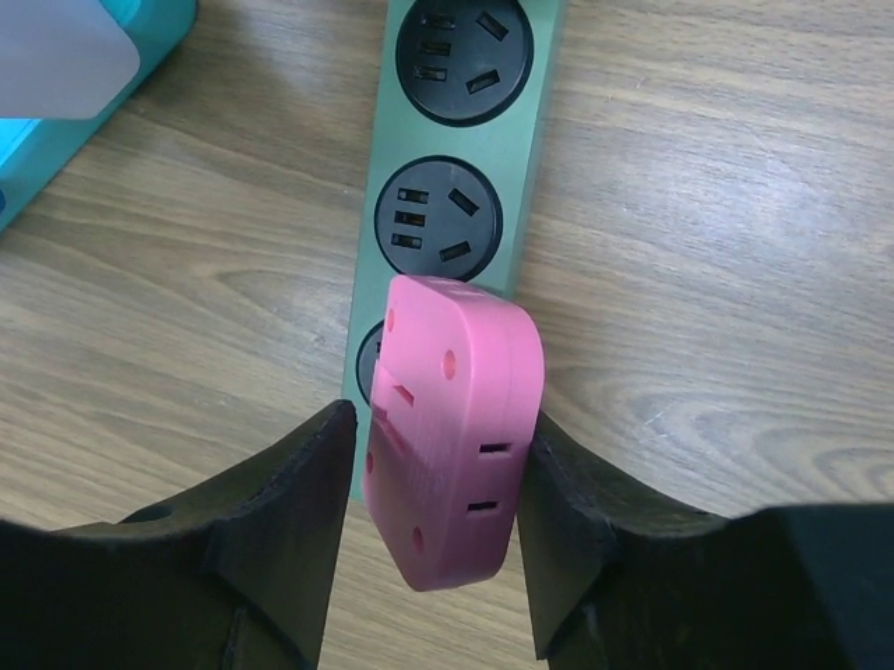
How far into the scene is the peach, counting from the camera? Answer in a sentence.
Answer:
I can't spot any peach.
